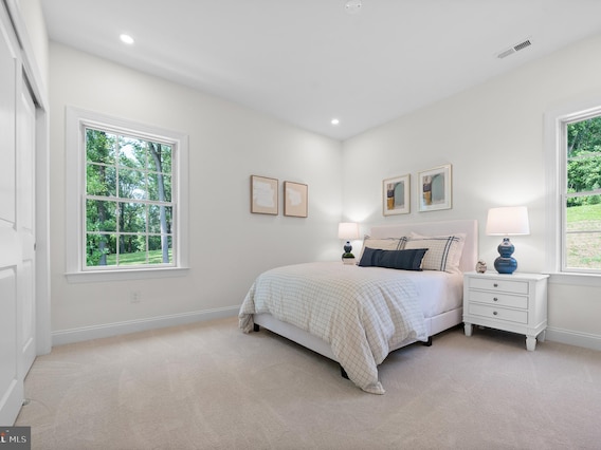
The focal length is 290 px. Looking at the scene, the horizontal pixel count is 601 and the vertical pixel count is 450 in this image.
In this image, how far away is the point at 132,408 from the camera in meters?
1.66

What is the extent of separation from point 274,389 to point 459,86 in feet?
12.2

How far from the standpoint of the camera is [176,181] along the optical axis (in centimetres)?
341

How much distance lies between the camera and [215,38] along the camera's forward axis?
2.64 metres

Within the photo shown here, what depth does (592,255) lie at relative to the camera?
2743mm

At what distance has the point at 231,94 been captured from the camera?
3645mm

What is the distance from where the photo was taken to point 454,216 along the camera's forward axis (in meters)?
3.64

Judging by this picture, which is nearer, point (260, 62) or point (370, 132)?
point (260, 62)

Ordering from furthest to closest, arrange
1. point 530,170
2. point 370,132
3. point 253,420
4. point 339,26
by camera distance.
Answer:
1. point 370,132
2. point 530,170
3. point 339,26
4. point 253,420

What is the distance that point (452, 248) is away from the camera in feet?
10.4

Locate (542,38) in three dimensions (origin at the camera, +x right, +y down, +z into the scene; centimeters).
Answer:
(217, -168, 266)

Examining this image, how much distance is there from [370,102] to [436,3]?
5.30ft

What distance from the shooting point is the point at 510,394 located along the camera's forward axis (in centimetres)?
181

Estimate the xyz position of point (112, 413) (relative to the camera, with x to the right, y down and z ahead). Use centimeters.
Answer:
(-104, 105, 161)

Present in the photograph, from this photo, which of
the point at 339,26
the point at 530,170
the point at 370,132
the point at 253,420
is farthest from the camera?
the point at 370,132

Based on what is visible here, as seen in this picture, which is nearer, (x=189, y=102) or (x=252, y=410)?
(x=252, y=410)

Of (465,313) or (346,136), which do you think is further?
(346,136)

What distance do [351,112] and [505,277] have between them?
2.77 metres

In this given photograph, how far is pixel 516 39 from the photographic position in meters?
2.67

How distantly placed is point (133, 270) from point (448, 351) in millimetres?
3112

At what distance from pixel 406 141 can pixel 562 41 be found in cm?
178

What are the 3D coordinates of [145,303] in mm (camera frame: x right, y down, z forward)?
(-1663, 843, 3108)

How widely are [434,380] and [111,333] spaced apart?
115 inches
